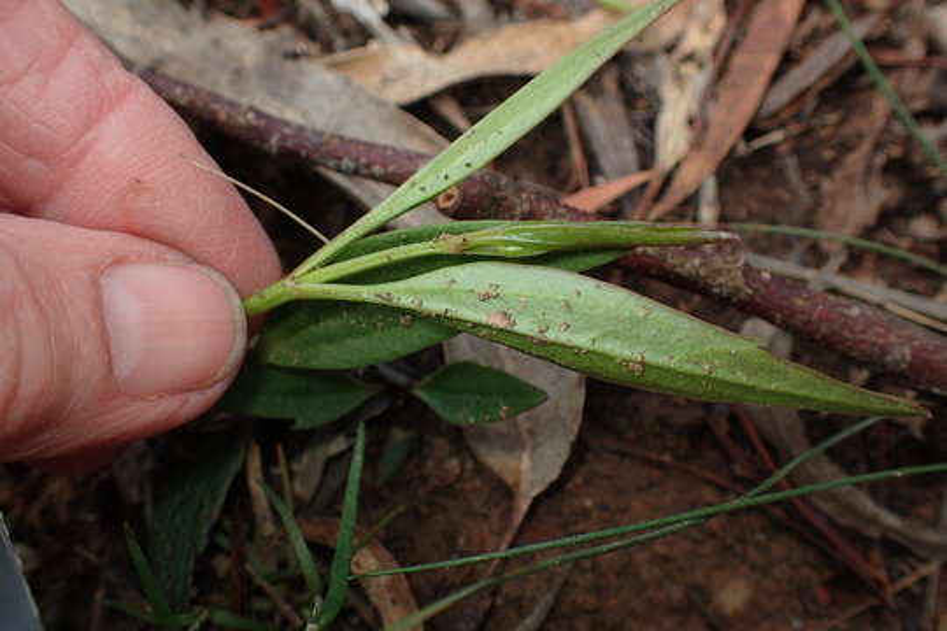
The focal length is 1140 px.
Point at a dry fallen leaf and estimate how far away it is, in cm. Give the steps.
Pixel: (465, 60)
Edges: (328, 67), (612, 18)
Apparent size = sqrt((612 - 328)^2 + (67 - 18)^2) = 288 px
Physical size: about 3.7 cm
Distance = focal length * physical size / apparent size = 1140 * 3.7 / 288 = 14.6 cm
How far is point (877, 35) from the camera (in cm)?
15.3
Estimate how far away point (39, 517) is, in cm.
13.2
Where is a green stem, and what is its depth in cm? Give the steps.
Pixel: (339, 272)
Edges: (244, 305), (449, 239)
Apparent size = sqrt((449 - 244)^2 + (305 - 239)^2) = 215 px
Physical size: about 2.0 cm
Distance = focal length * physical size / apparent size = 1140 * 2.0 / 215 = 10.6 cm
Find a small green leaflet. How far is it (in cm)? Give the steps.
Pixel: (614, 337)
Edges: (299, 290), (919, 411)
Apparent size = sqrt((919 - 299)^2 + (411 - 290)^2) = 632 px
Physical size: about 5.2 cm
Distance = focal length * physical size / apparent size = 1140 * 5.2 / 632 = 9.4 cm
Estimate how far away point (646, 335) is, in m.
0.093
